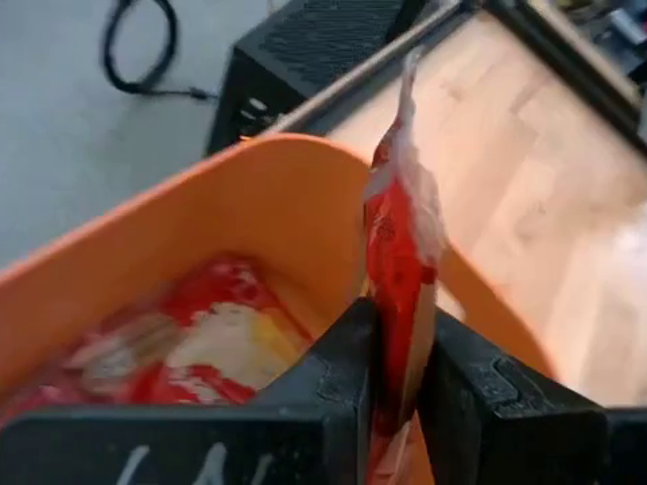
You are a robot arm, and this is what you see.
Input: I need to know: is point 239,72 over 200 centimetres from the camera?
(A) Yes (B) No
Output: B
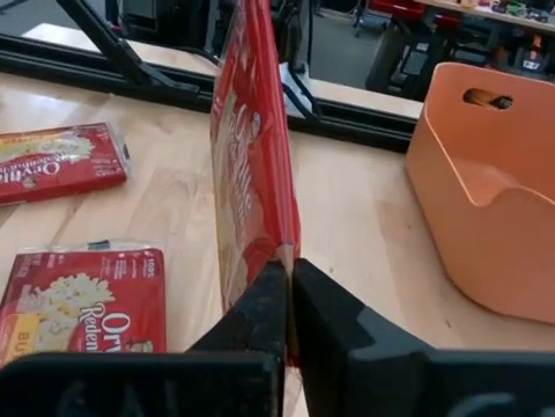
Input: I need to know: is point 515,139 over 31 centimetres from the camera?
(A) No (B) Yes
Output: B
